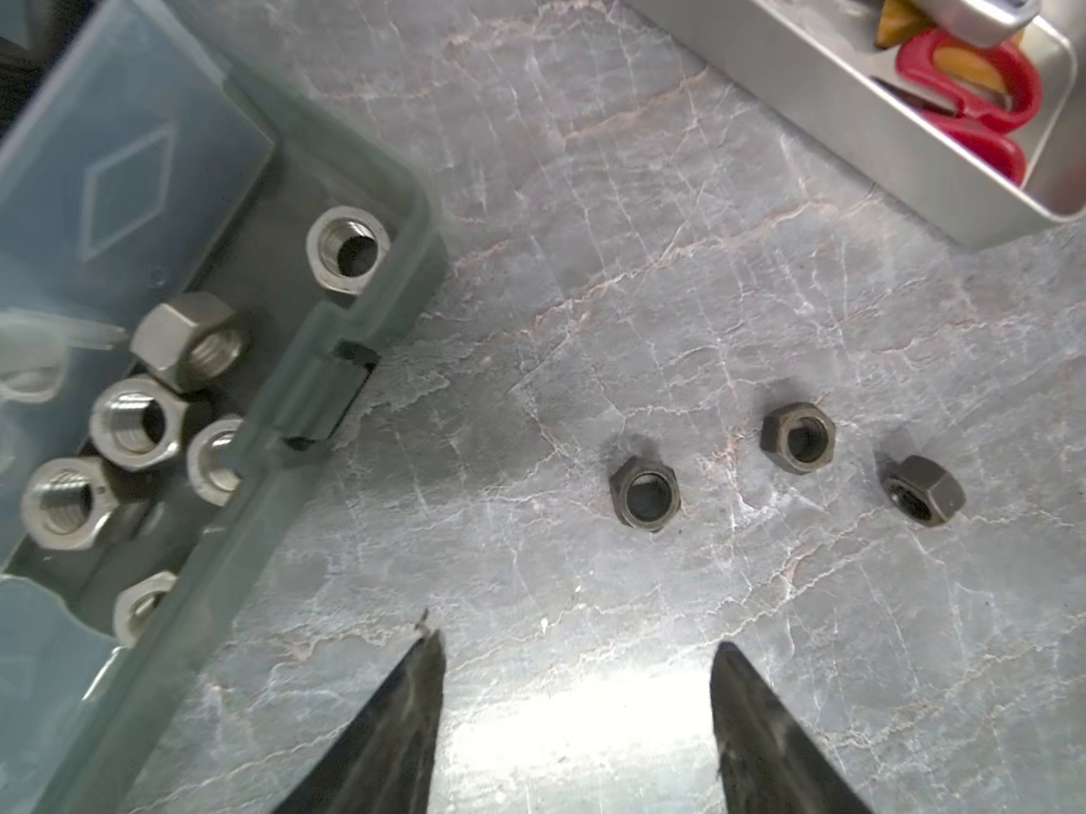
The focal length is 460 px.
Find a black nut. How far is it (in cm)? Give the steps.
Position in the image: (645, 490)
Edges: (610, 485), (680, 504)
Size in pixels = sqrt((680 - 610)**2 + (504 - 485)**2) = 73 px
Actual size ~ 2.3 cm
Distance = focal length * actual size / size in pixels = 460 * 2.3 / 73 = 14.5 cm
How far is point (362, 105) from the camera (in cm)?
14.7
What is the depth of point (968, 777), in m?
0.17
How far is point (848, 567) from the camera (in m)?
0.17
